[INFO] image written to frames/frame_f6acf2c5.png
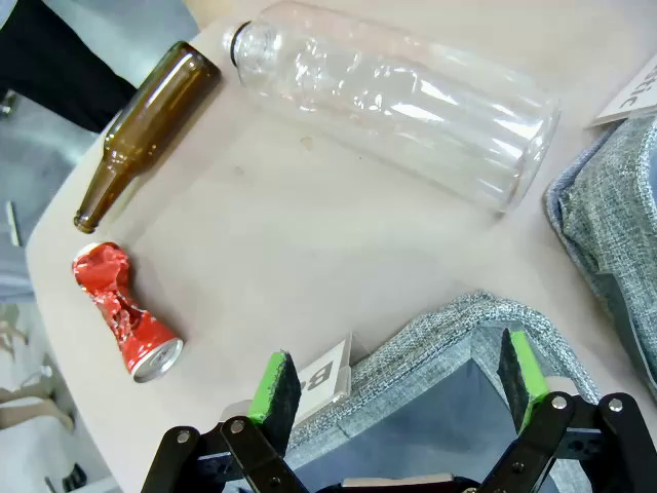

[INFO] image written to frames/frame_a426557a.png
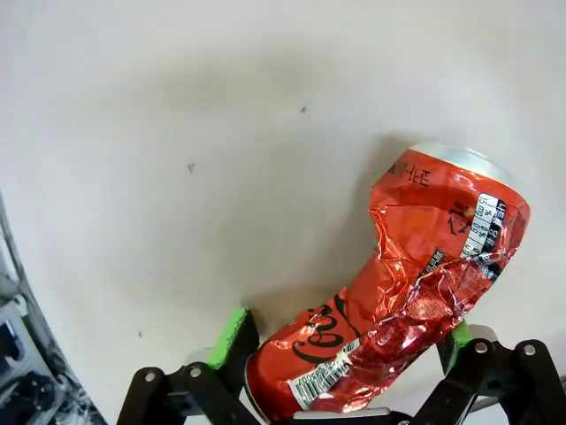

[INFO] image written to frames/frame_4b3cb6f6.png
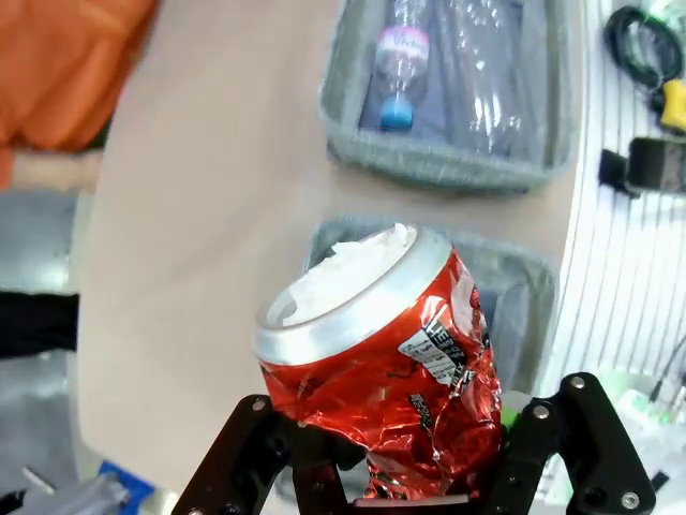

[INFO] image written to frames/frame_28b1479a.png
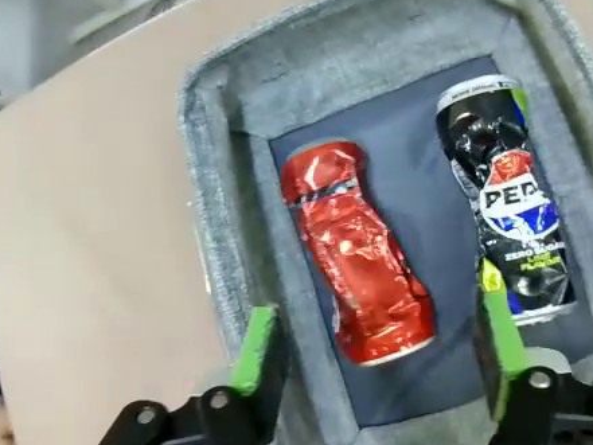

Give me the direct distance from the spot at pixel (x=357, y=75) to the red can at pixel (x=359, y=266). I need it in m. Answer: 0.123 metres
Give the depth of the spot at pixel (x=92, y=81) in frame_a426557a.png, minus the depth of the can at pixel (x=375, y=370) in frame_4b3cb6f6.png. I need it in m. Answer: 0.035 metres
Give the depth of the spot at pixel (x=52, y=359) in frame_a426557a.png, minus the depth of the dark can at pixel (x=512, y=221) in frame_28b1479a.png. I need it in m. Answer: 1.021 metres
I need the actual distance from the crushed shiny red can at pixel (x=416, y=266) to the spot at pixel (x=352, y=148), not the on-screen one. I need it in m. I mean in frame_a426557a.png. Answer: 0.057 metres
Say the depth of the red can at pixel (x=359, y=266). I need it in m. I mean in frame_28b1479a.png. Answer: 0.265 metres
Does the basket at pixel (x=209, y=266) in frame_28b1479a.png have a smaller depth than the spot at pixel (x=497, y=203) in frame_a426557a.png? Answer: no
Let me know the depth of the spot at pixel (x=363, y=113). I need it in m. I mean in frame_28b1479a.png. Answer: 0.309 metres
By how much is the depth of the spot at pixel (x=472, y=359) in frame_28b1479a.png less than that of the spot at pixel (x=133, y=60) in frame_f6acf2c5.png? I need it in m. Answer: 1.129 metres
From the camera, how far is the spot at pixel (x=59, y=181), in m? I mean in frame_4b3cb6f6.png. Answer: 0.515 metres
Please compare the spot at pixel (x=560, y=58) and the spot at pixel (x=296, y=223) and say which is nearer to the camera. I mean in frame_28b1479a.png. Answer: the spot at pixel (x=560, y=58)
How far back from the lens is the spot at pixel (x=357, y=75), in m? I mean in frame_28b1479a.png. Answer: 0.301 metres
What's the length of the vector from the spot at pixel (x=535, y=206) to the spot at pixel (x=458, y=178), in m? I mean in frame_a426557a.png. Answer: 0.081 metres
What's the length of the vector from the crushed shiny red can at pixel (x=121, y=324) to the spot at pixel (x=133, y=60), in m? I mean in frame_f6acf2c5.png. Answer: 1.664 metres
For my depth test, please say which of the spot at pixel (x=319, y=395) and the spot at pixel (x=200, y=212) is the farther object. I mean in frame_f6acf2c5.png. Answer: the spot at pixel (x=200, y=212)
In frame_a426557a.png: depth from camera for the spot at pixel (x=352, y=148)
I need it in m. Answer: 0.127 metres
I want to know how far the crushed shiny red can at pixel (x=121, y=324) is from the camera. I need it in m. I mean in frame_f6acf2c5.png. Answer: 0.255 metres
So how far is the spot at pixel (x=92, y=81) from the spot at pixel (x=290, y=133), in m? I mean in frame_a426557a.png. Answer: 0.097 metres
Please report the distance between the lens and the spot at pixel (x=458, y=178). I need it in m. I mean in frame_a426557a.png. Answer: 0.093 metres
